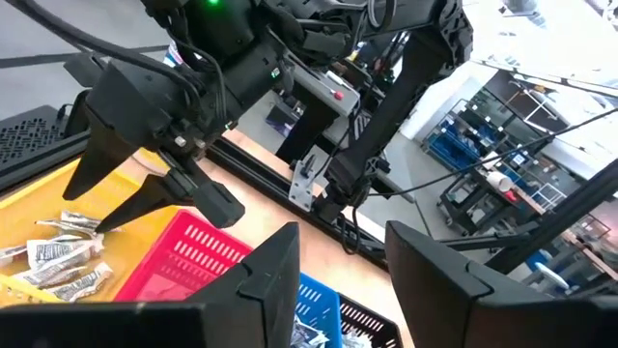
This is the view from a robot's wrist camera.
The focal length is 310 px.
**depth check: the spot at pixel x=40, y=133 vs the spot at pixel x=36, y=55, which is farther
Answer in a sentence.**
That's the spot at pixel x=36, y=55.

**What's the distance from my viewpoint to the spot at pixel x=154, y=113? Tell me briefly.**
Estimated at 0.195 metres.

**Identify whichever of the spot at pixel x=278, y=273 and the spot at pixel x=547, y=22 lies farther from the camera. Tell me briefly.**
Looks like the spot at pixel x=547, y=22.

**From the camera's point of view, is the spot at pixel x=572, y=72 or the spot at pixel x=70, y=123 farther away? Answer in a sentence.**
The spot at pixel x=572, y=72 is the more distant one.

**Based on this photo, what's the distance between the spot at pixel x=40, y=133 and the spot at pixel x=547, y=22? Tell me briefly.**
Roughly 5.181 metres in a straight line.

